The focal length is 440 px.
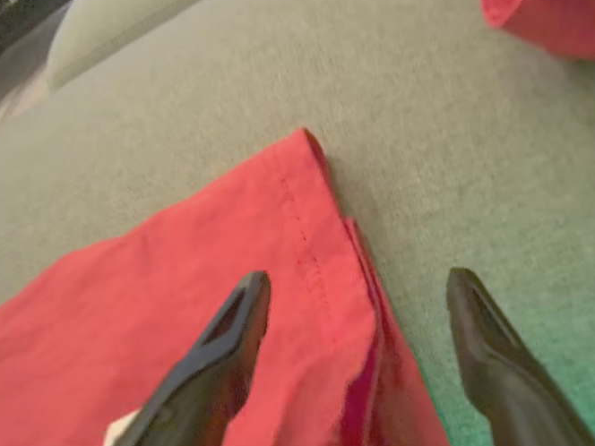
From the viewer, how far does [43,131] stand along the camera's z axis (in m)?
0.311

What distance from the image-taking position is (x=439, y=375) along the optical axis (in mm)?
103

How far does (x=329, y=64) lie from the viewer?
18.3 centimetres

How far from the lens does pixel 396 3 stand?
183mm

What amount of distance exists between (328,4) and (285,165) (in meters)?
0.108

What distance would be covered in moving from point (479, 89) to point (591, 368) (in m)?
0.090

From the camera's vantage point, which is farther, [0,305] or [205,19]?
[205,19]

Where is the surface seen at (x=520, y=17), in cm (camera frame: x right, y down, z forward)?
(5.7, -5.3, 10.4)

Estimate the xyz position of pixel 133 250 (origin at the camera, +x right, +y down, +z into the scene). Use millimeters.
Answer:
(-59, 10, 169)

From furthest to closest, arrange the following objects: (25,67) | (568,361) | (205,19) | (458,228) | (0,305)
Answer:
1. (25,67)
2. (205,19)
3. (0,305)
4. (458,228)
5. (568,361)

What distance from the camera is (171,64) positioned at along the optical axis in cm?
26.4

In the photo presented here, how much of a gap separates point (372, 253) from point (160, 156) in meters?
0.125

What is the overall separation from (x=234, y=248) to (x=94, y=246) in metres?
0.071

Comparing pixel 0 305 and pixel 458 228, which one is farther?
pixel 0 305

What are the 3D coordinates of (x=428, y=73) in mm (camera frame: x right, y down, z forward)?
(47, -54, 152)

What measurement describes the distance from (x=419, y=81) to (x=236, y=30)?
0.437 ft

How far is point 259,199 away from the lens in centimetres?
14.9

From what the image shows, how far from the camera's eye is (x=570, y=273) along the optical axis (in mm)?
99

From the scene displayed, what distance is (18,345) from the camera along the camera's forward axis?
17.7cm

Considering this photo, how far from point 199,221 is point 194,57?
0.134 metres

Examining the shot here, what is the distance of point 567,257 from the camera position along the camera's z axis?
10.1cm

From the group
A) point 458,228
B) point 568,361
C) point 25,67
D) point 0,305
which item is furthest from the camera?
point 25,67

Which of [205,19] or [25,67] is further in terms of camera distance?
[25,67]
